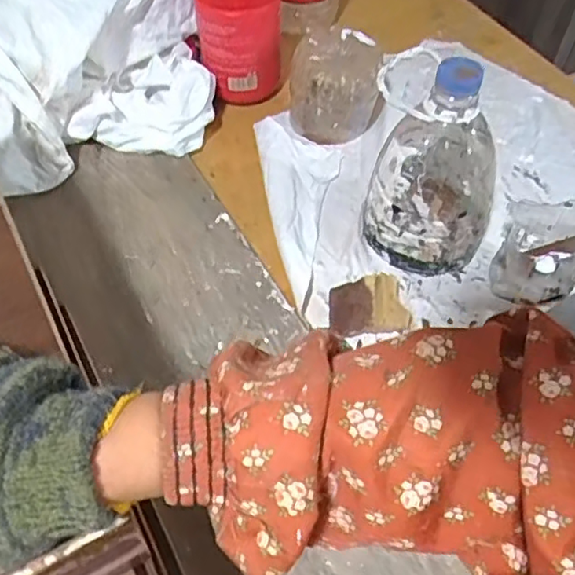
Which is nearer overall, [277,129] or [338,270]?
[338,270]

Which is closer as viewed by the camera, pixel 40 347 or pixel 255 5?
pixel 40 347

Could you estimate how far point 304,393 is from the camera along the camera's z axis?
228mm

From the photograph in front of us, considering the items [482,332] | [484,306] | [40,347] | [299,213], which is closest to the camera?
[482,332]

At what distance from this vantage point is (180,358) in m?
0.470

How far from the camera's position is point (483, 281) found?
51.8 centimetres

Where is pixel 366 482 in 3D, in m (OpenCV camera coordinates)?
(0.030, 0.075, 0.234)

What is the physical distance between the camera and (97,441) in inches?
8.93

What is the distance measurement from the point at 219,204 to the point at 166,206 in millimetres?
50

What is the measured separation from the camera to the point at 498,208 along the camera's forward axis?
551mm

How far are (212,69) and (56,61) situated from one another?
16.1 cm

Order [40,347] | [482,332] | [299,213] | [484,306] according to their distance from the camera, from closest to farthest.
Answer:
[482,332], [40,347], [484,306], [299,213]

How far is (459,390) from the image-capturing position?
238 millimetres

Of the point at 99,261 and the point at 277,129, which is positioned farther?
the point at 277,129

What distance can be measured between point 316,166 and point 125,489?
0.431 meters

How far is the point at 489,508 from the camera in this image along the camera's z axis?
241 millimetres

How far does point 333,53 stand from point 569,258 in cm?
30.2

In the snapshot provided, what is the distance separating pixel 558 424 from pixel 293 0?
2.168 feet

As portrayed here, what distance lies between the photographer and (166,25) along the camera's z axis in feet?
2.062

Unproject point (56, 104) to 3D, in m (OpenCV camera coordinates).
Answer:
(-0.214, -0.170, 0.558)

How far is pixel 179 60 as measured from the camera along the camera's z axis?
0.624 meters

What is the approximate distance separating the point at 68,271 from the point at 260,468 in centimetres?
35.2

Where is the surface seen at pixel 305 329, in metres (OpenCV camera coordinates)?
(0.015, 0.034, 0.486)
